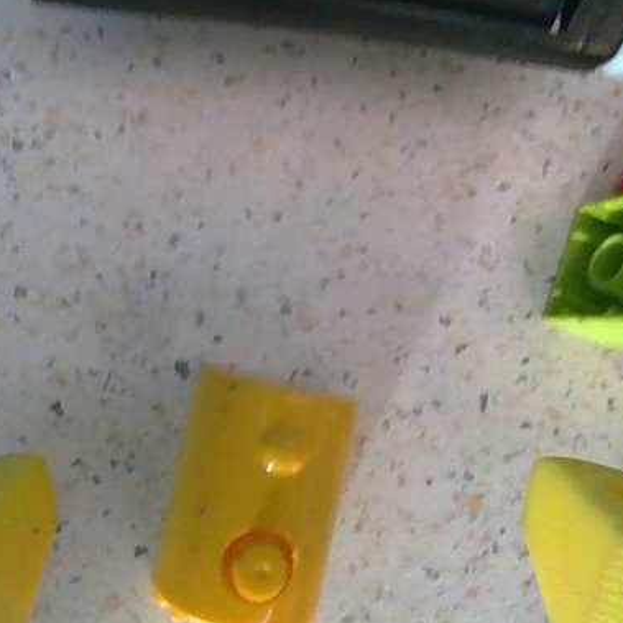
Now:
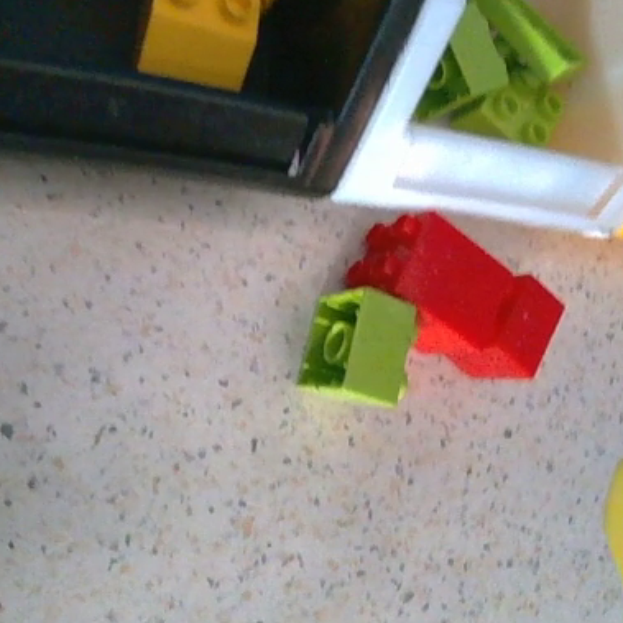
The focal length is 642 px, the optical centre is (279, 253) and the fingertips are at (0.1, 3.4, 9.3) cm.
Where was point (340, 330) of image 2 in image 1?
[618, 245]
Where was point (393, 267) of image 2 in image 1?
out of view
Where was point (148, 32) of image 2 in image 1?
out of view
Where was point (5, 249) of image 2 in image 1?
[176, 145]
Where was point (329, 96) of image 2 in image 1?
out of view
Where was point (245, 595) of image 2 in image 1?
[471, 592]
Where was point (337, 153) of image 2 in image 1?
out of view
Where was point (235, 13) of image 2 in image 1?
out of view
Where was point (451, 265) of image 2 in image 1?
out of view
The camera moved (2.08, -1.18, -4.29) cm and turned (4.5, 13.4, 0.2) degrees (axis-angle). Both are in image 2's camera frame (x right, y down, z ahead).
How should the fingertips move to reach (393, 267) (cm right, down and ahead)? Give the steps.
Same point in image 1: out of view, so can't triangulate
Depth by eye ≈ 20.3 cm
Right of the camera = (x - centre x) × depth / focal length = (393 - 279) × 20.3 / 642 = 3.6 cm
Down from the camera = (y - centre y) × depth / focal length = (267 - 253) × 20.3 / 642 = 0.4 cm
Offset = (right, down, depth) - fingertips = (3.6, 0.4, 20.3) - (0.1, 3.4, 9.3) = (3.5, -3.0, 11.0) cm
Between the fingers? no
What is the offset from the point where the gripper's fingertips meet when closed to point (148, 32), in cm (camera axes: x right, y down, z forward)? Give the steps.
Same point in image 1: out of view, so can't triangulate
Depth by eye ≈ 18.1 cm
Right of the camera = (x - centre x) × depth / focal length = (148 - 279) × 18.1 / 642 = -3.7 cm
Down from the camera = (y - centre y) × depth / focal length = (32 - 253) × 18.1 / 642 = -6.2 cm
Offset = (right, down, depth) - fingertips = (-3.7, -6.2, 18.1) - (0.1, 3.4, 9.3) = (-3.8, -9.6, 8.8) cm
Between the fingers? no
